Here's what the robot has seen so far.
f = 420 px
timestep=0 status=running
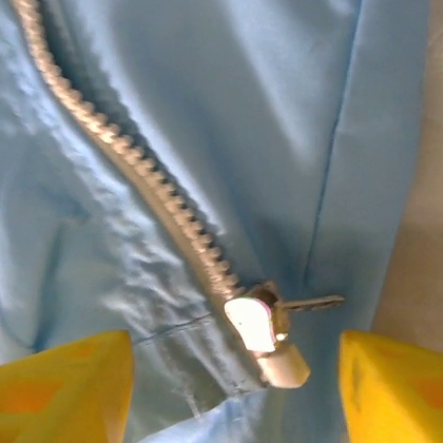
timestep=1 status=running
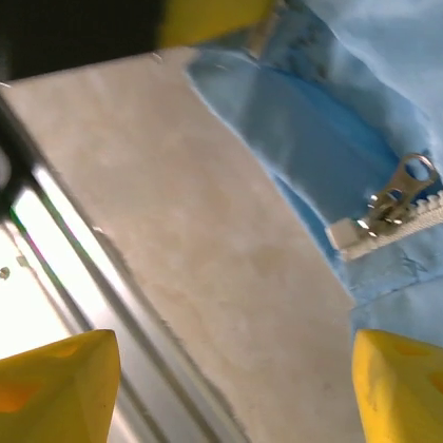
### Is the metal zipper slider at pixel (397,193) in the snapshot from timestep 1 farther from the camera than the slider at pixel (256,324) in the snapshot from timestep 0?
yep

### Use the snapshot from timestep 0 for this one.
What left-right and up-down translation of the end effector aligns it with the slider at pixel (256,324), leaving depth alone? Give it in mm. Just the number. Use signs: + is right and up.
[5, 5]

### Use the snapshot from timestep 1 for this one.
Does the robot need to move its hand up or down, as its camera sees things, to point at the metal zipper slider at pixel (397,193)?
up

